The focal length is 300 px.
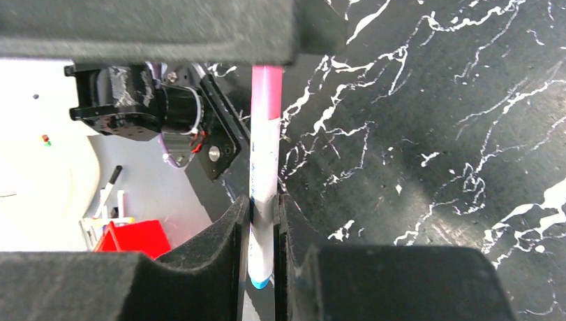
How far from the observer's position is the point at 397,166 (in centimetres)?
25.6

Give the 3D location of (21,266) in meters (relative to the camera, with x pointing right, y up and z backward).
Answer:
(-0.028, -0.011, -0.031)

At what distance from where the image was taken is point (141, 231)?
47.0 cm

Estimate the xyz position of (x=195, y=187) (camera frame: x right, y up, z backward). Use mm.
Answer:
(-126, -39, -434)

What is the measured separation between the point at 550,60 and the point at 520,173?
7.4 centimetres

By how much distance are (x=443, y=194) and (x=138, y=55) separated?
0.237m

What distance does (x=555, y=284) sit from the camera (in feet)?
0.639

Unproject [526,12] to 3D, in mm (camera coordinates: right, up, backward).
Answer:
(162, 98, -203)

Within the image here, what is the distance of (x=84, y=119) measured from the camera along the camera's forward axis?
0.958 feet

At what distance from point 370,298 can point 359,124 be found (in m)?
0.259

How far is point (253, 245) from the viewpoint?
14.3cm

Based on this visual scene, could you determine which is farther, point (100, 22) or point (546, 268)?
point (546, 268)

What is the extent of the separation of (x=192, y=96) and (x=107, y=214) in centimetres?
37.7

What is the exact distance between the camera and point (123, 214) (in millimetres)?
575

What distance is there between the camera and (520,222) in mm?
205

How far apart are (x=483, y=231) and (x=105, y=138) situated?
0.670 meters

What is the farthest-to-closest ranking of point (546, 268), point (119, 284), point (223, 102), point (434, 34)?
1. point (223, 102)
2. point (434, 34)
3. point (546, 268)
4. point (119, 284)

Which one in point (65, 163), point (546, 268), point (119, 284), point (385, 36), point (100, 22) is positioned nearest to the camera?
point (119, 284)

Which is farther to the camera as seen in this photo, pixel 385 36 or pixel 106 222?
pixel 106 222

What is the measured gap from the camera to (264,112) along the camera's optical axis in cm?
12.4

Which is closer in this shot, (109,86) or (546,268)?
(546,268)

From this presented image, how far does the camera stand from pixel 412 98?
248 mm

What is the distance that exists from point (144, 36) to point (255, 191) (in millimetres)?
87
